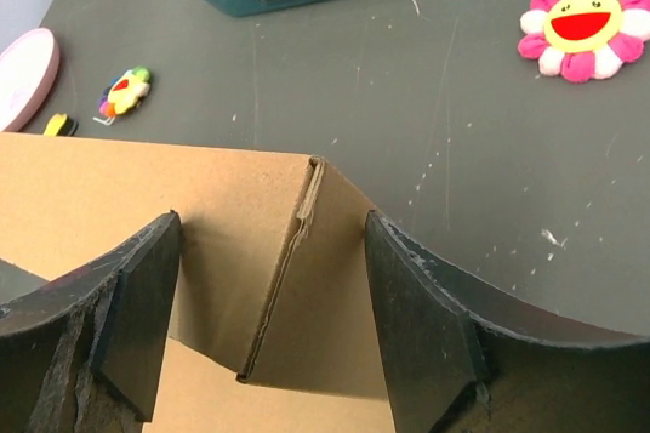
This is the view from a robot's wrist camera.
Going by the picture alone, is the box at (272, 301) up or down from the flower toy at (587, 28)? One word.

down

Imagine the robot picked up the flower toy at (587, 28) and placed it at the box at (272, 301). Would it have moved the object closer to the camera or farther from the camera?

closer

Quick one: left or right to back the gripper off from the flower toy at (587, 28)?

left

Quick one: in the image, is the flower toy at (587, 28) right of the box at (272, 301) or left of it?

right

